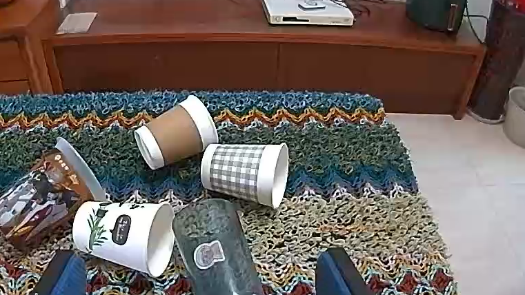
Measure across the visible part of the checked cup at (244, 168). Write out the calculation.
Physical size ≈ 6.1 cm
Edge pixels: (244, 144), (244, 201)
Size in pixels = 201 - 144 = 57 px
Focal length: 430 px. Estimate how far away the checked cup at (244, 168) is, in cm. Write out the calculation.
Distance from the camera = focal length * physical size / size in pixels = 430 * 6.1 / 57 = 46.0 cm
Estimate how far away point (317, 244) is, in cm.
43.2
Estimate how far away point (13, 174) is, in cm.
52.0
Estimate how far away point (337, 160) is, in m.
0.523
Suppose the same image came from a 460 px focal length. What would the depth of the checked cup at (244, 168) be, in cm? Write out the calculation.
Distance from the camera = focal length * physical size / size in pixels = 460 * 6.1 / 57 = 49.2 cm
